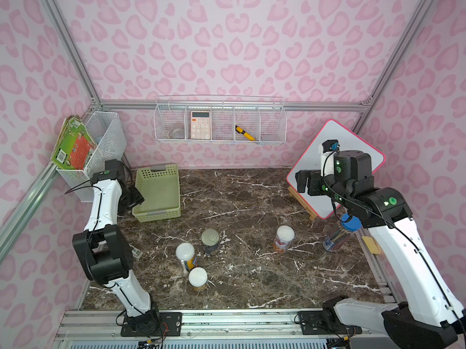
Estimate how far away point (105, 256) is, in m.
0.496
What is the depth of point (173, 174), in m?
1.184
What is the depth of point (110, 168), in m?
0.714
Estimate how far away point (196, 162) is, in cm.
125.1
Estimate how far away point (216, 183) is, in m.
1.169
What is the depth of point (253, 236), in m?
0.965
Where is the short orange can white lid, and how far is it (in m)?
(198, 276), 0.787 m
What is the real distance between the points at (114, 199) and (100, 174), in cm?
11.8
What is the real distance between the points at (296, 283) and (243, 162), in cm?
68.4
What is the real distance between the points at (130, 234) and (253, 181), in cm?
65.9
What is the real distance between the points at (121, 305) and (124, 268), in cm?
40.1
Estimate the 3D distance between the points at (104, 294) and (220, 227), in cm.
51.9
